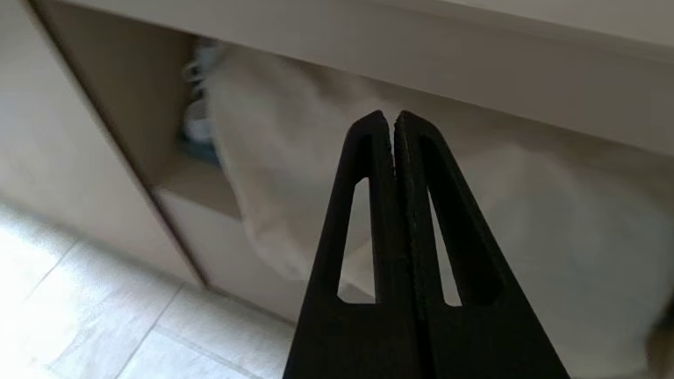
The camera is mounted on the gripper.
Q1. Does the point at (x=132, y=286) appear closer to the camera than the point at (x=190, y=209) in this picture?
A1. no

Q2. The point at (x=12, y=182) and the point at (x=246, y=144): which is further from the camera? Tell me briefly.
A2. The point at (x=12, y=182).

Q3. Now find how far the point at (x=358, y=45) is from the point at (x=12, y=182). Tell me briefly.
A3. Straight line: 114.3 cm.

